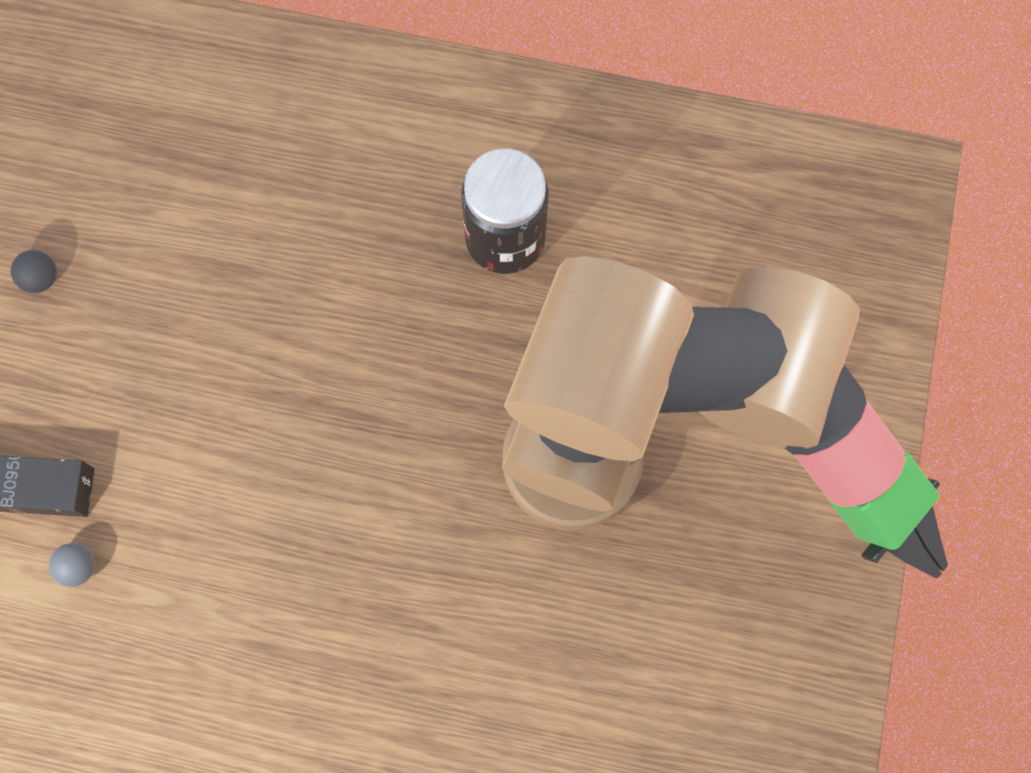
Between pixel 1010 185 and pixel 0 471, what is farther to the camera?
pixel 1010 185

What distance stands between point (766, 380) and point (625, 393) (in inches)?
6.06

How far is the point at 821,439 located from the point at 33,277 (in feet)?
2.494

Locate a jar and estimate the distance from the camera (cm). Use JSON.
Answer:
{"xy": [504, 210], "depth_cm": 118.0}

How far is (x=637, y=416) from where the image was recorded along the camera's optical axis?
86.6 centimetres

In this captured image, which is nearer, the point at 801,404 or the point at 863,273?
the point at 801,404

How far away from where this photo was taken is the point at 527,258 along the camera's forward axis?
1.277 meters

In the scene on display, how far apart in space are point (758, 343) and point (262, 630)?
21.70 inches

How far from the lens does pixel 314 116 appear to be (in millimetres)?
1348

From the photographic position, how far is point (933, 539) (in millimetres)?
1108

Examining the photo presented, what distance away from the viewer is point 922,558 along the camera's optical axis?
1105 millimetres

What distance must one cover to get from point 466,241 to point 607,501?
0.344m

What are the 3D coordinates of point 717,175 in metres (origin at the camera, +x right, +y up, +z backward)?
(0.207, 0.215, -1.333)

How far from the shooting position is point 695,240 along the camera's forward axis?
1.315 m

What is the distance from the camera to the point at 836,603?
4.010 feet

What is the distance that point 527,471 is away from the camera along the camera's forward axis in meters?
1.085

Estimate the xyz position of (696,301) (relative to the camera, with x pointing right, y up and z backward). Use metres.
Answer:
(0.180, 0.085, -1.298)

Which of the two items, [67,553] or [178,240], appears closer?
[67,553]
